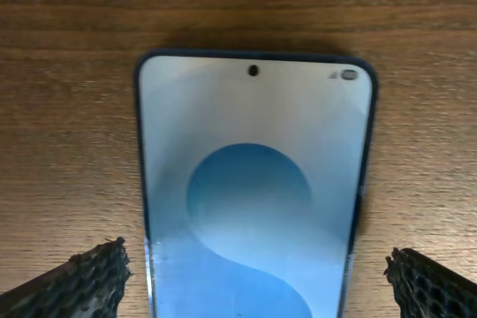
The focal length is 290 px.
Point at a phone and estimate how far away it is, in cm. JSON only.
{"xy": [256, 118], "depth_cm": 9.3}
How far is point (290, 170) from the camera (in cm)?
9.7
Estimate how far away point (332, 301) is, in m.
0.111
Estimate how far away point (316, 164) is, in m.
0.096
